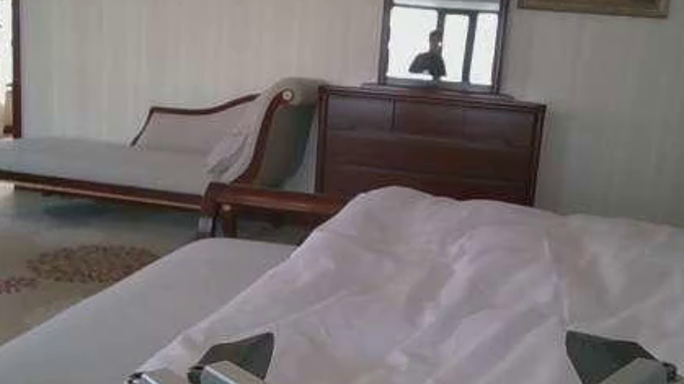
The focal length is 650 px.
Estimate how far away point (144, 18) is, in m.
3.839
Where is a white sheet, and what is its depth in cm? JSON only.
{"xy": [421, 296], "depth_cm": 98.2}
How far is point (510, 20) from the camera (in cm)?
353.7
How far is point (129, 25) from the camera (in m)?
3.858
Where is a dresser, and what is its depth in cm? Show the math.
Pixel: (454, 144)
Endpoints: (318, 139), (539, 147)
Span in the image = sqrt((539 - 318)**2 + (147 - 139)**2) = 221 px
Actual span ~ 111.3 cm
Depth = focal length * actual span / span in the image = 650 * 111.3 / 221 = 327.4 cm
